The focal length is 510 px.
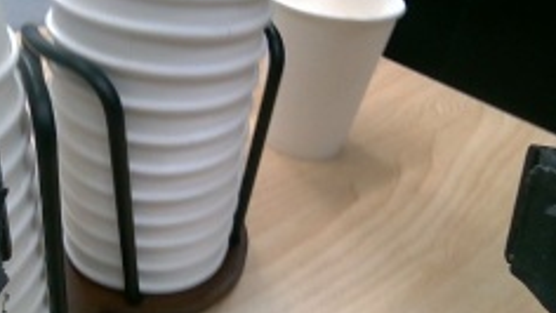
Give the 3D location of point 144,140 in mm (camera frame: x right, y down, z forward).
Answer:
(-49, -6, 184)

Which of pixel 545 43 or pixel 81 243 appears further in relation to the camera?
pixel 545 43

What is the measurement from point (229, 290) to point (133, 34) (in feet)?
0.472

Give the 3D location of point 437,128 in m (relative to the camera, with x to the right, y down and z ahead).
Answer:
(0.125, -0.023, 0.433)

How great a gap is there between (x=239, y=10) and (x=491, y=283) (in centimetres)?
21.5

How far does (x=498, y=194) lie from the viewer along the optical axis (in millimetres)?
370

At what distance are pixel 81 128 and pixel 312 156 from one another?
20.5 cm

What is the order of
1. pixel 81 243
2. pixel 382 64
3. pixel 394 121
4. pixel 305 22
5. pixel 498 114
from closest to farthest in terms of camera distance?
pixel 81 243 < pixel 305 22 < pixel 394 121 < pixel 498 114 < pixel 382 64

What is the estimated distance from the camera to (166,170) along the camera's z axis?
0.195 meters

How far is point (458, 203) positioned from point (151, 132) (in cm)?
23.9

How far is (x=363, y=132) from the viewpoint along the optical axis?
41.1 cm

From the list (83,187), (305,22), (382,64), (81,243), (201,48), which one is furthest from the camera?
(382,64)

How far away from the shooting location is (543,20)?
93.9cm

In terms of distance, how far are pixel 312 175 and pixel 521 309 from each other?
0.141 metres

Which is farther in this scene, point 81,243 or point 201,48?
point 81,243

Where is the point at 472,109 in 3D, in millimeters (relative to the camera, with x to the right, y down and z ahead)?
(165, -41, 471)

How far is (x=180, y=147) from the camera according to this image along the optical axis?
0.191 m

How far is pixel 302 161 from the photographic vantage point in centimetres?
36.6

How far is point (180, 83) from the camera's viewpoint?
176mm

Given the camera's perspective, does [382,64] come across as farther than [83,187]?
Yes

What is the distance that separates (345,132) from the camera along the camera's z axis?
369 mm

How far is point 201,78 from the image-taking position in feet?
0.580

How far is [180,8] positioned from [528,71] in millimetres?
961
